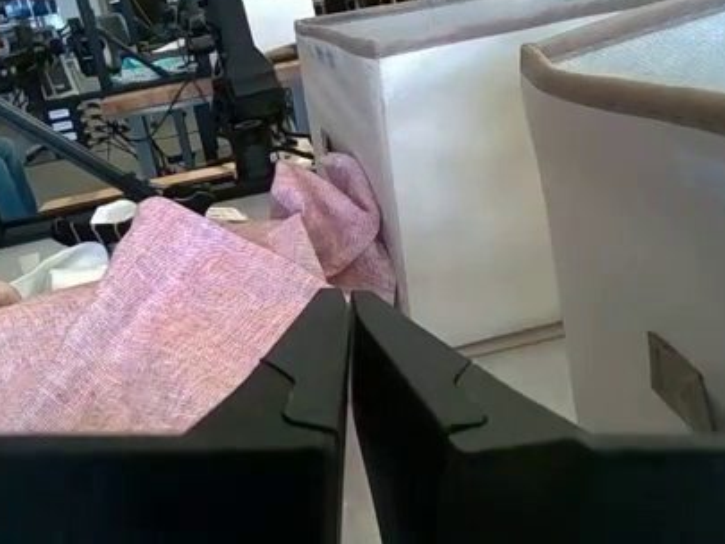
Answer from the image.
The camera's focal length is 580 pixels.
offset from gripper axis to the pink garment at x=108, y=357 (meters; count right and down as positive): -0.10, 0.10
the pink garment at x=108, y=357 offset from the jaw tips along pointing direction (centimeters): 14
